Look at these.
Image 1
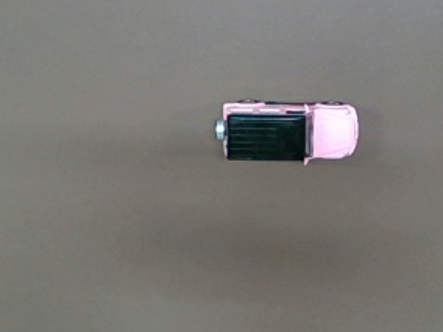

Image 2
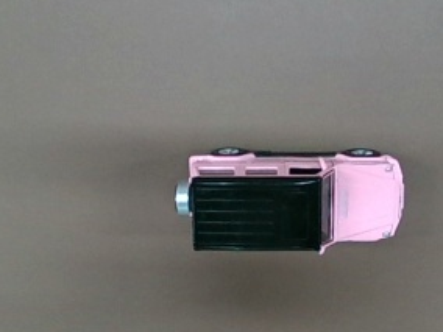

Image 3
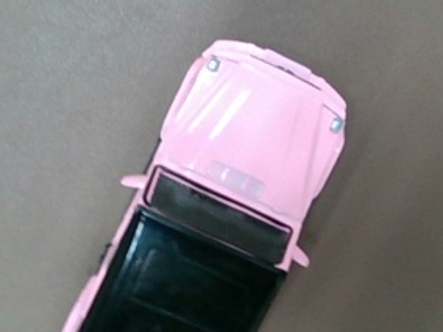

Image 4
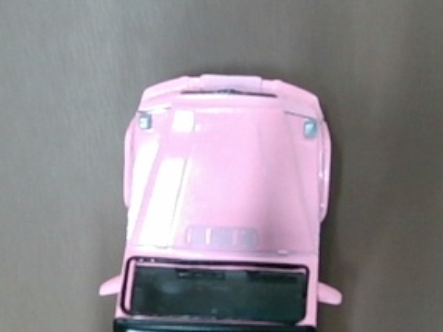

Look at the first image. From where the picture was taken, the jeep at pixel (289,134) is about 540mm away.
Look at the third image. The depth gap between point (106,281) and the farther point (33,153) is 36mm.
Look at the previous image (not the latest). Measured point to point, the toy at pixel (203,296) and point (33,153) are 76mm apart.
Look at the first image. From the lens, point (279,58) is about 564mm away.
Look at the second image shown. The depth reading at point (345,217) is 345mm.
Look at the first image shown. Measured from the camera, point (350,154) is 582mm away.
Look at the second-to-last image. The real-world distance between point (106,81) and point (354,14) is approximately 81mm.
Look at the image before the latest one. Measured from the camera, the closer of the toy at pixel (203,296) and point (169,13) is the toy at pixel (203,296).
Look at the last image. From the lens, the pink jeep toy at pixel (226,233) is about 140mm away.
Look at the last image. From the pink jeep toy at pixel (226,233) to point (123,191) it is 34mm.
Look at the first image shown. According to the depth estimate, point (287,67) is 566mm from the camera.
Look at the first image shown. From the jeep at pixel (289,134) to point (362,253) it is 157mm.
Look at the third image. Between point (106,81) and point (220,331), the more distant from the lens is point (106,81).
